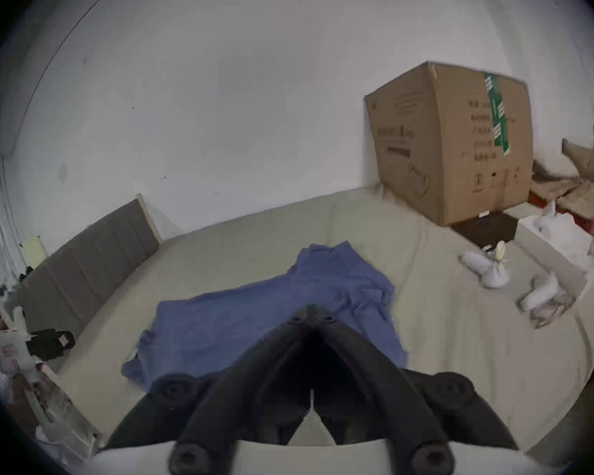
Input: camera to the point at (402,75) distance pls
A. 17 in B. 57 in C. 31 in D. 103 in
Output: A
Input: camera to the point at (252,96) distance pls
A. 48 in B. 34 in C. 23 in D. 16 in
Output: B
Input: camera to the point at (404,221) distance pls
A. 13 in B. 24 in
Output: B
